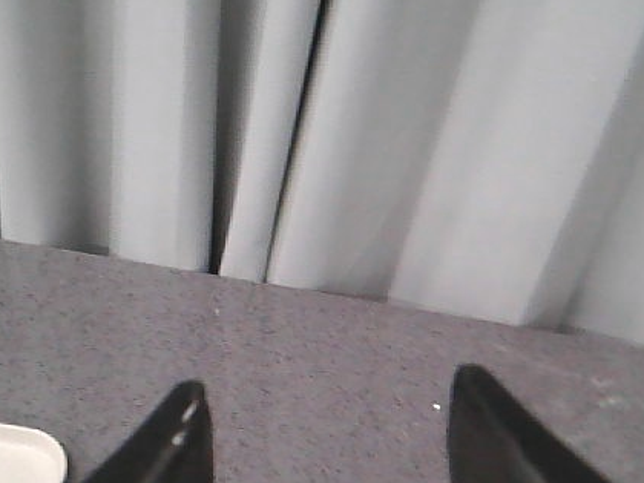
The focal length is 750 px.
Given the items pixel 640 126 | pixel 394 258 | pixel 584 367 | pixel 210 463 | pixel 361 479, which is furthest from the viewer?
pixel 394 258

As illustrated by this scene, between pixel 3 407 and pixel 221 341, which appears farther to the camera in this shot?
pixel 221 341

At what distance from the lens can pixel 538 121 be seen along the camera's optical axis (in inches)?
23.15

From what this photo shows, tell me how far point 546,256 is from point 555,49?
0.18 m

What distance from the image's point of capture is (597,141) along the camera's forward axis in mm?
576

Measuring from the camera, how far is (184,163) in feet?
2.01

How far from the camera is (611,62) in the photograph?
1.781ft

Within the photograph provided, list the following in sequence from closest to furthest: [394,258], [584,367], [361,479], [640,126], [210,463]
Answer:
[210,463], [361,479], [640,126], [584,367], [394,258]

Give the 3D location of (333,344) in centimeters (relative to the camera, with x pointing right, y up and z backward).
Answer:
(1.0, -8.6, -63.1)

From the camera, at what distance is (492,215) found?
0.65 metres

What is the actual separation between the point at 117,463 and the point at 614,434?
58.2 cm

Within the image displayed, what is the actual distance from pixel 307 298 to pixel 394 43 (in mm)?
238

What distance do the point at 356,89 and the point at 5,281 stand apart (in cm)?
33.2

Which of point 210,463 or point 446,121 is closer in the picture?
point 210,463

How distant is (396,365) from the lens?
0.62 meters

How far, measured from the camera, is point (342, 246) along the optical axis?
67.0cm

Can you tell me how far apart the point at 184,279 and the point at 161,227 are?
50mm

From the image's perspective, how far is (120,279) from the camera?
657 millimetres

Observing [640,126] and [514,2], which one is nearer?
[514,2]

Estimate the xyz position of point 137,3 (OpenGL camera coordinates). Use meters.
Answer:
(-0.135, 0.174, -0.551)

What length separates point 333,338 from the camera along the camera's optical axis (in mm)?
637

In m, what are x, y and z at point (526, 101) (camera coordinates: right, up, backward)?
(0.159, 0.108, -0.585)

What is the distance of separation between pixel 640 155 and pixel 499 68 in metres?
0.15
